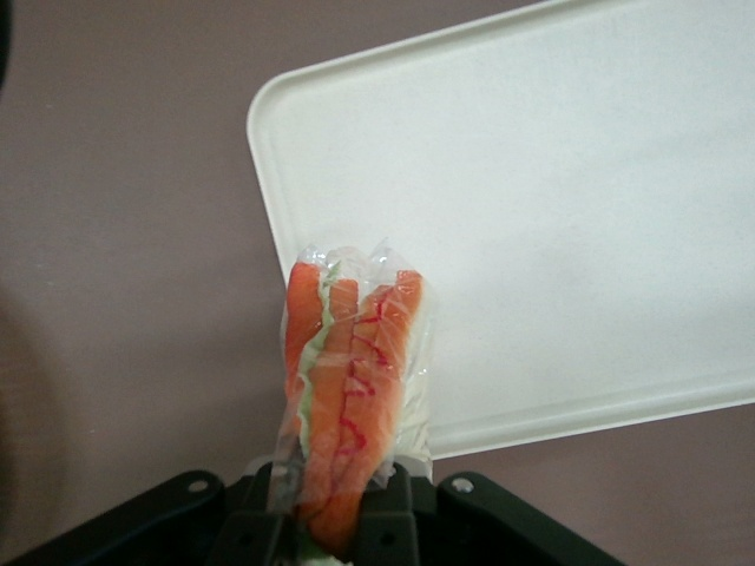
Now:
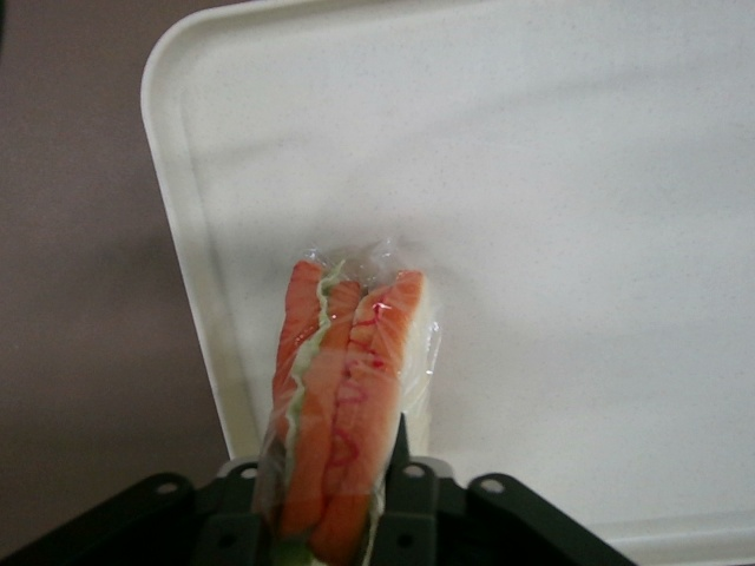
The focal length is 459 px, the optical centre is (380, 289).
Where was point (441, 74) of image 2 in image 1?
[427, 96]
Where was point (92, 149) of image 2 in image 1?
[213, 162]
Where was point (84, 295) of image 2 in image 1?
[206, 258]
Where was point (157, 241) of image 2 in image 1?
[254, 217]
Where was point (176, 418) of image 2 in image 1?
[267, 341]
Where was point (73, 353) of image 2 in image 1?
[198, 299]
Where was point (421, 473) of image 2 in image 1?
on the gripper
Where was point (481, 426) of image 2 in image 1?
[478, 329]
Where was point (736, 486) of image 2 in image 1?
[667, 361]
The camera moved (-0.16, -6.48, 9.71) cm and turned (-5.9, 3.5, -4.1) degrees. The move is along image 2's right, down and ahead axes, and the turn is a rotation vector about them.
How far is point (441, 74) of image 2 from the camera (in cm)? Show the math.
In image 1: (427, 96)
Lens distortion: small
Without the rotation = (427, 96) rotated by (5.9, -3.5, 4.1) degrees = (416, 42)
Disparity in y = 42 - 74 = -32 px
Pixels from centre = 42 - 289 = -247 px
Depth = (focal length · move down - pixels from centre · move ahead) / disparity = (459 · (-6.48) - (-247) · 9.71) / (-32) = (-2974.32 - (-2398.37)) / (-32) = -575.95 / (-32) = 18.0 cm
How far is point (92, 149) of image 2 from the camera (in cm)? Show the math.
In image 1: (213, 162)
Lens distortion: small
Without the rotation = (213, 162) rotated by (5.9, -3.5, 4.1) degrees = (186, 92)
Disparity in x = 186 - 92 = 94 px
Pixels from centre = 186 - 380 = -194 px
Depth = (focal length · move right - pixels from centre · move ahead) / disparity = (459 · (-0.16) - (-194) · 9.71) / 94 = (-73.44 - (-1883.74)) / 94 = 1810.3 / 94 = 19.3 cm
